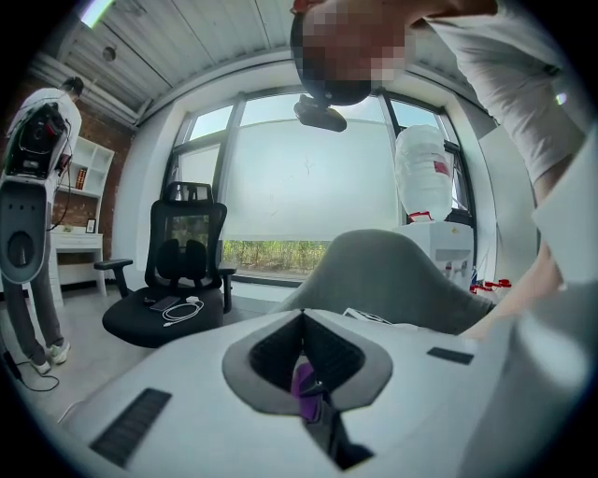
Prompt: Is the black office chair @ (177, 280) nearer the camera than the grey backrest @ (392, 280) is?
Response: nope

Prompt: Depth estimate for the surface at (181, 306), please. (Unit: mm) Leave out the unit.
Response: 478

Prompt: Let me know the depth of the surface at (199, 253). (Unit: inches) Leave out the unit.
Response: 29.8

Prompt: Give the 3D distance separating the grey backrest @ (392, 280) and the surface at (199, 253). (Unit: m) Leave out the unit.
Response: 0.964

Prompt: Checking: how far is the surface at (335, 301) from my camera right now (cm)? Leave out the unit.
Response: 32.4

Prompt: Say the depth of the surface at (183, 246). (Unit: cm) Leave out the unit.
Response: 73.0

